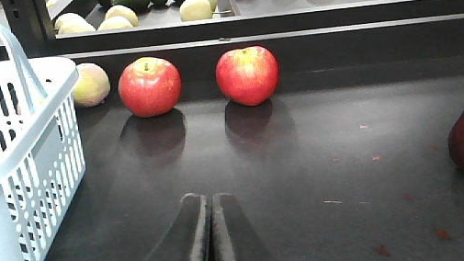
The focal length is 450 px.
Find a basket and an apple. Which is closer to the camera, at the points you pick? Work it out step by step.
Basket: at (1, 165), depth ≈ 35.6 cm
Apple: at (150, 83), depth ≈ 68.5 cm
Compare the depths: 35.6 < 68.5
Closer: basket
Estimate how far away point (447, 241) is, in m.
0.435
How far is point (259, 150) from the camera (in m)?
0.612
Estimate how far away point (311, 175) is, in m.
0.546
